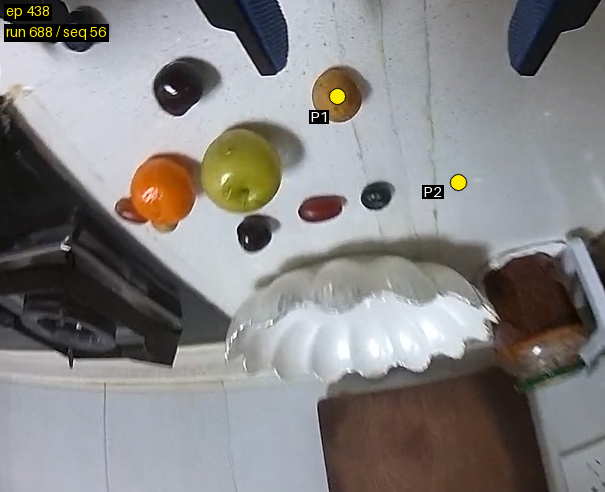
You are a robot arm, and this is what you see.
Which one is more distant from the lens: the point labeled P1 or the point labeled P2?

The point labeled P2

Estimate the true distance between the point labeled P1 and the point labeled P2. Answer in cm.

14.6 cm

